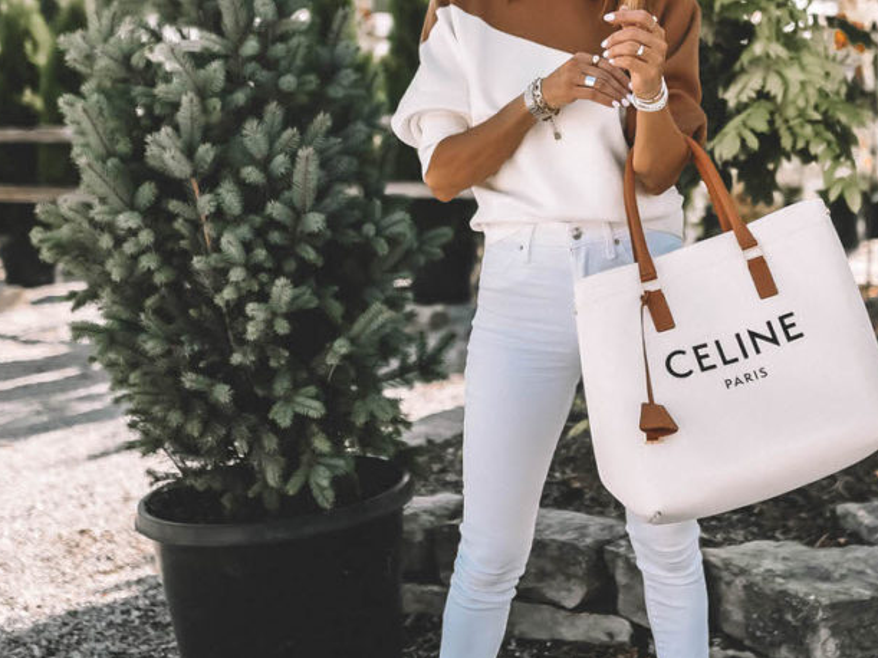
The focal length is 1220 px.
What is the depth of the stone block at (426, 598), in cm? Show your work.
Edges: (401, 601), (445, 601)
Physical span ≈ 11.0 cm
Apparent span = 445 - 401 = 44 px
Depth = focal length * physical span / apparent span = 1220 * 11.0 / 44 = 305.0 cm
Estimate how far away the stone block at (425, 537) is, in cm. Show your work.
Edges: (433, 494), (428, 582)
Physical span ≈ 23.1 cm
Apparent span = sqrt((433 - 428)^2 + (582 - 494)^2) = 88 px
Depth = focal length * physical span / apparent span = 1220 * 23.1 / 88 = 320.2 cm
